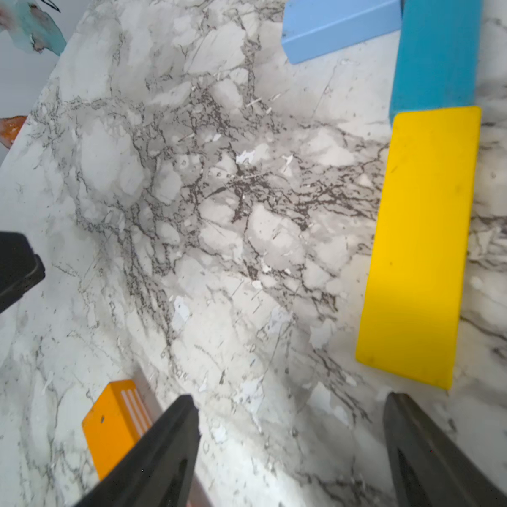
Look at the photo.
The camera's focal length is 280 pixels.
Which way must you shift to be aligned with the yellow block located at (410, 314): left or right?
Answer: right
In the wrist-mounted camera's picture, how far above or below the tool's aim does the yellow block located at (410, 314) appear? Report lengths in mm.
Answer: up: 29
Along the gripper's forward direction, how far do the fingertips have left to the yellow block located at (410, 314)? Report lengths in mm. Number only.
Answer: 12
